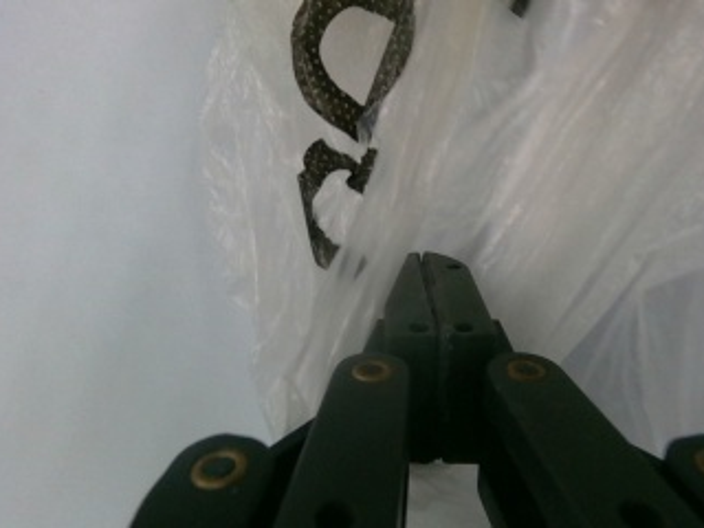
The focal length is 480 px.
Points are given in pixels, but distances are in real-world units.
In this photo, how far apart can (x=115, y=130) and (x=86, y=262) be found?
4.0 centimetres

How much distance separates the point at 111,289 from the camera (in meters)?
0.139

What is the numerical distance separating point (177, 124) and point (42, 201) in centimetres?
4.9

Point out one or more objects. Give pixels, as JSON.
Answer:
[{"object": "bag", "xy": [590, 199]}]

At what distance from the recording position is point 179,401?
0.130 meters

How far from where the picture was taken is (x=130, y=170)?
141 millimetres

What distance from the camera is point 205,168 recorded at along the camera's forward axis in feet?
0.405

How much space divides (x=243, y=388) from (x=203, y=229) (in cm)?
4.0

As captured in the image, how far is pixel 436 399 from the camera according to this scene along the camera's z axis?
3.08 inches

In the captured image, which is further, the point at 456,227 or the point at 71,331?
the point at 71,331

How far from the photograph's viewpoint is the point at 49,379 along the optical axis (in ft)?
0.462

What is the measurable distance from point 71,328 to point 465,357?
0.118 meters

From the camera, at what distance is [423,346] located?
0.254 feet

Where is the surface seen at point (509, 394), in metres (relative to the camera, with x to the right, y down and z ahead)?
(0.022, 0.018, 0.064)

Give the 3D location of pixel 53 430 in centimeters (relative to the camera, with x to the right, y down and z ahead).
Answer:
(-8.4, 4.7, 13.9)

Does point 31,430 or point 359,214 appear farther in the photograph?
point 31,430

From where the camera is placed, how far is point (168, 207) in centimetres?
13.7

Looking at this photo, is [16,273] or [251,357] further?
[16,273]
